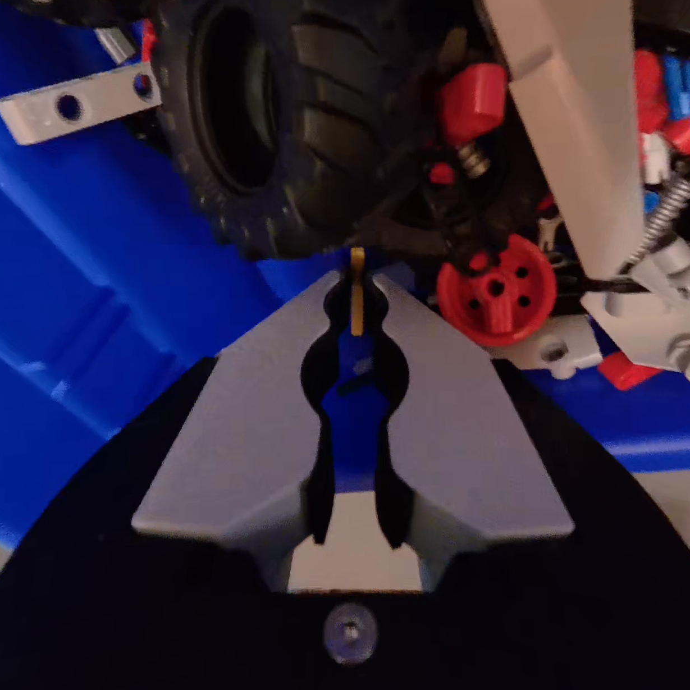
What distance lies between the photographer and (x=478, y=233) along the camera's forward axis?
4.05 inches

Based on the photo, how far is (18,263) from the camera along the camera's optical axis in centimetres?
9.3

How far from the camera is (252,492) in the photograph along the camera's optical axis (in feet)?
0.232

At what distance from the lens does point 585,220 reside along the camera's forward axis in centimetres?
8.8

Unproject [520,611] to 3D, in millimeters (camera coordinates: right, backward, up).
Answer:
(20, -53, -30)

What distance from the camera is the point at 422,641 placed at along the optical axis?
0.167ft

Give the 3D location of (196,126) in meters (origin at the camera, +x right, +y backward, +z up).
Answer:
(-0.028, -0.083, 0.041)

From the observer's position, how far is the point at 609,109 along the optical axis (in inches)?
2.95

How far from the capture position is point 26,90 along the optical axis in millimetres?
95

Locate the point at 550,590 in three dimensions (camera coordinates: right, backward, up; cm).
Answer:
(2.6, -5.9, -3.1)

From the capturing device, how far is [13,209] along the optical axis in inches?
3.65

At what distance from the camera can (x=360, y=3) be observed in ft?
0.189
